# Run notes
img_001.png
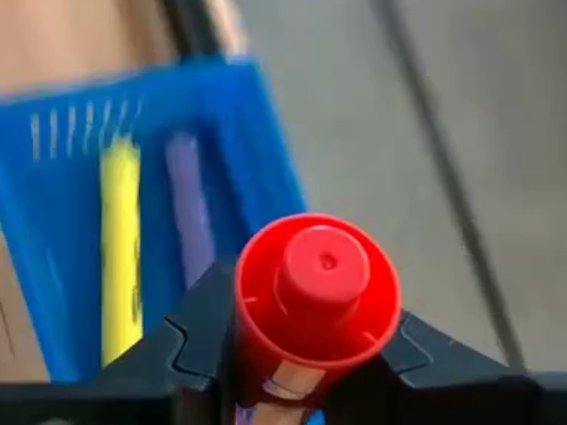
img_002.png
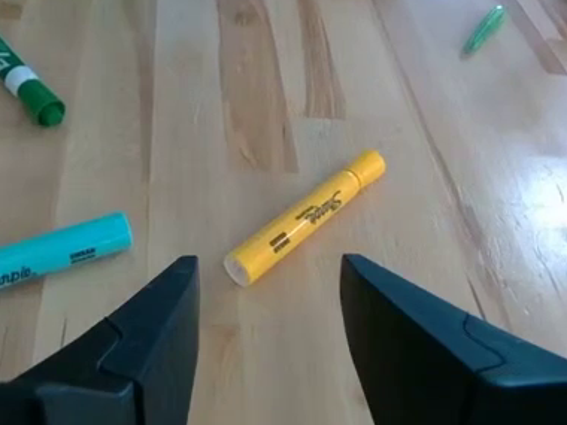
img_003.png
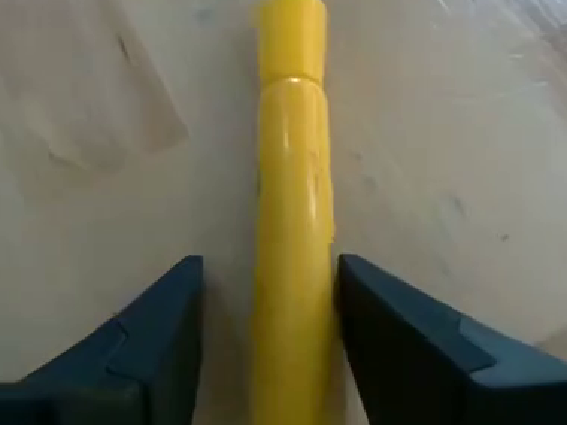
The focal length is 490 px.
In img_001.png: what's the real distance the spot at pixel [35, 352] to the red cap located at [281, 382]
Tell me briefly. Around 16.9 centimetres, point to point.
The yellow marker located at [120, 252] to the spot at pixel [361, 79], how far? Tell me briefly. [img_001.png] Just about 112.0 centimetres.
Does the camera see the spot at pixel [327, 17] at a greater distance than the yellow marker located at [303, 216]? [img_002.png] Yes.
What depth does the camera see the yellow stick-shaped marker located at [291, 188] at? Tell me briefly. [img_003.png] Around 10.1 centimetres.
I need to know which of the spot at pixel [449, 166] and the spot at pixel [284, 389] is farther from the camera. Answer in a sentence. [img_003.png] I'd go with the spot at pixel [449, 166].
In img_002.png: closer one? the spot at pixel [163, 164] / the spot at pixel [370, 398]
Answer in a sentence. The spot at pixel [370, 398] is closer.
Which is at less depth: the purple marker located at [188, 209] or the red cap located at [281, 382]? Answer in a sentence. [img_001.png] The red cap is the nearer one.
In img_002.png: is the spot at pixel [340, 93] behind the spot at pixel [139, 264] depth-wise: Yes.
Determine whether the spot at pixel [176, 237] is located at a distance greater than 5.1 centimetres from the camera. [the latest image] Yes.
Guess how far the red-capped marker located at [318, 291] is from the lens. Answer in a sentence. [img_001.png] That's 6.2 centimetres.
